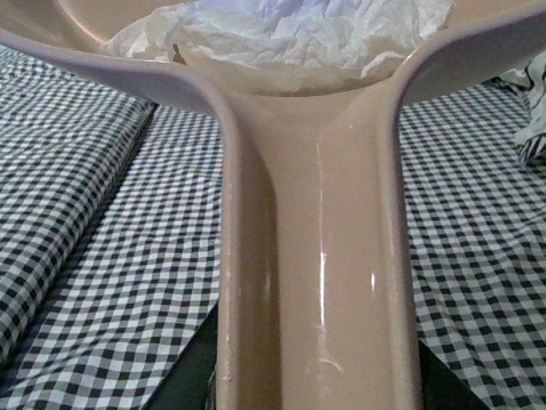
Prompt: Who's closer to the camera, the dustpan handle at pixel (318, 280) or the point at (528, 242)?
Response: dustpan handle at pixel (318, 280)

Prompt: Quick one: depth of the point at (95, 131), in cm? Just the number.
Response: 87.2

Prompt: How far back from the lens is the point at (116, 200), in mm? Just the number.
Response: 822

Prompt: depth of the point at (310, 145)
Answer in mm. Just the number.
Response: 99

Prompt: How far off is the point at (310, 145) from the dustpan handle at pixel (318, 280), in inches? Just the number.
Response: 1.0

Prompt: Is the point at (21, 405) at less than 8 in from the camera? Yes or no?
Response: No

